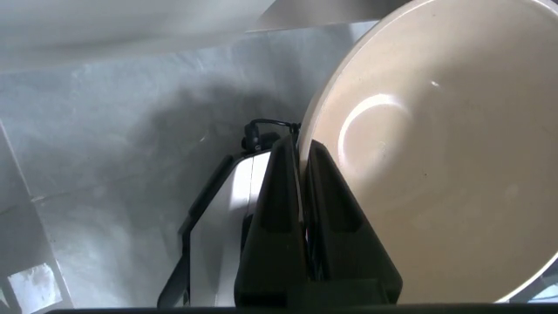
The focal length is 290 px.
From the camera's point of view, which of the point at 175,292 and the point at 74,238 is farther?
the point at 74,238

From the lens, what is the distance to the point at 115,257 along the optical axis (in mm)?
622

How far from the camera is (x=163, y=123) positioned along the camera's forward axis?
23.71 inches

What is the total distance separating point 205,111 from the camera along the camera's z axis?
2.071ft

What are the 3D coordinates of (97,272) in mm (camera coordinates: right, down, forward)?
(-390, 244, 614)

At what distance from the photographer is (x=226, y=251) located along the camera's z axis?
0.482m

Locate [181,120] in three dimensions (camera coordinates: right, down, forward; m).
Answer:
(-0.206, -0.085, 0.616)

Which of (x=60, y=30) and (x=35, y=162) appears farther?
(x=35, y=162)

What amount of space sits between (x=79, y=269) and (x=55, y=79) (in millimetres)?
384

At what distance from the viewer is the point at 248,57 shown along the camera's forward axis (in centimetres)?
64.4

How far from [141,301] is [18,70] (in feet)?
1.755

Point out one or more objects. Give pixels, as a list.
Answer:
- cream bowl (436, 139)

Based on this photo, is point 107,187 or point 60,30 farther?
point 107,187

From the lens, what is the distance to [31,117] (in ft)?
1.680

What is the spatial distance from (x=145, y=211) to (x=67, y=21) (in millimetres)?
416

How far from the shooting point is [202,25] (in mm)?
426

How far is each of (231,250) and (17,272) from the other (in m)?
0.366

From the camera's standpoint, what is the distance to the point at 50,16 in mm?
286
